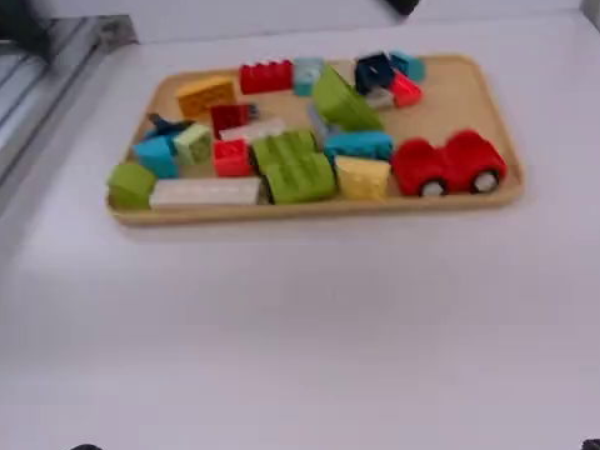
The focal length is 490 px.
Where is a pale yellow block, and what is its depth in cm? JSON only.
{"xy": [361, 175], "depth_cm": 41.5}
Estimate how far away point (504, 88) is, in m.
0.555
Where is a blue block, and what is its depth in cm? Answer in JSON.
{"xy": [151, 153], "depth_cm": 45.1}
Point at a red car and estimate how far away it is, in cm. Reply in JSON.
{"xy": [465, 166], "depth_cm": 41.8}
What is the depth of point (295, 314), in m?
0.365
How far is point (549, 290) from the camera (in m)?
0.365
